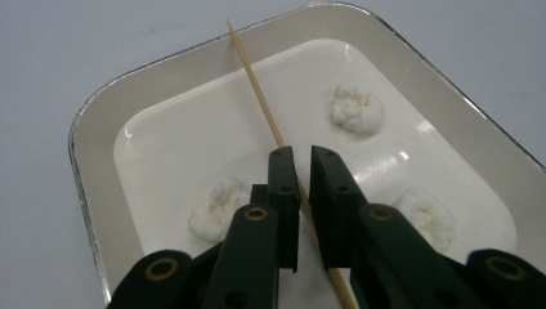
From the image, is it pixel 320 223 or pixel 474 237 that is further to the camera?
pixel 474 237

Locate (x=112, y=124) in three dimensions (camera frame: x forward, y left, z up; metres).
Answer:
(0.126, 0.073, 0.014)

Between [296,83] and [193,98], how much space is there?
0.171 ft

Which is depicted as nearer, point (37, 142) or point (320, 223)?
point (320, 223)

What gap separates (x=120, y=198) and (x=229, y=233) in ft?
0.244

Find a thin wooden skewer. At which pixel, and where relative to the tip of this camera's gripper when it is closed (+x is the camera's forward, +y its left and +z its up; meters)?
(258, 90), offset (0.020, 0.017, 0.038)

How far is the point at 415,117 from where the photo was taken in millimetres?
131

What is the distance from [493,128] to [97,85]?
0.185 meters

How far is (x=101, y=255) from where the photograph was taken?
0.089 metres

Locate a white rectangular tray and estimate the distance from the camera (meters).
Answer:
[97, 129], 0.120 meters

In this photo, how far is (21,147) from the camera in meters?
0.130

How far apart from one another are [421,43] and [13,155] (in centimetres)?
21.6

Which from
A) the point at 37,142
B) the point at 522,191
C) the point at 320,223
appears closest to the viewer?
the point at 320,223

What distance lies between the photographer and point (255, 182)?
0.387 ft

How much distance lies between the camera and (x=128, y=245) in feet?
0.333

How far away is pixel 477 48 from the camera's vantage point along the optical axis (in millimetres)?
156

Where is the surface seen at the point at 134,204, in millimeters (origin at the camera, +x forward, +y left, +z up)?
(115, 57, -20)

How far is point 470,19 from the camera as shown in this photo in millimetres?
166

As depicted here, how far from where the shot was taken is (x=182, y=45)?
0.518 ft
